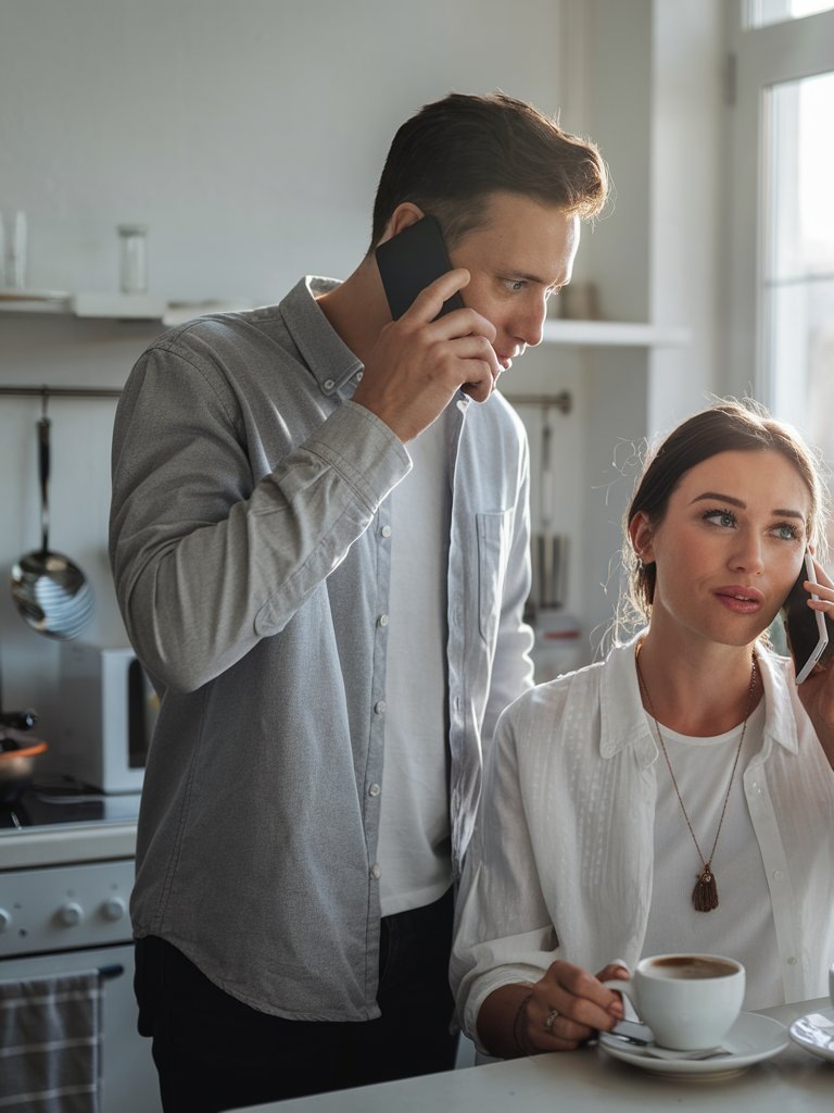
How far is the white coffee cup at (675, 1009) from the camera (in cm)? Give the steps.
Endpoints: (606, 984), (745, 984)
Real size ≈ 10.5 cm
Size in the image = 745 - 606 = 139 px
Focal length ≈ 1420 px
Distance = focal length · real size / size in the image = 1420 · 10.5 / 139 = 107.3 cm
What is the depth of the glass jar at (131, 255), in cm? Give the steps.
Endpoints: (132, 223), (131, 295)
Real size ≈ 13.7 cm
Size in the image = √((132 - 131)² + (295 - 223)²) = 72 px
Distance = focal length · real size / size in the image = 1420 · 13.7 / 72 = 270.2 cm
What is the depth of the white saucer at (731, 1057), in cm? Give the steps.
Endpoints: (604, 1052), (790, 1039)
Real size ≈ 14.4 cm
Size in the image = √((790 - 604)² + (1052 - 1039)²) = 186 px
Distance = focal length · real size / size in the image = 1420 · 14.4 / 186 = 109.9 cm
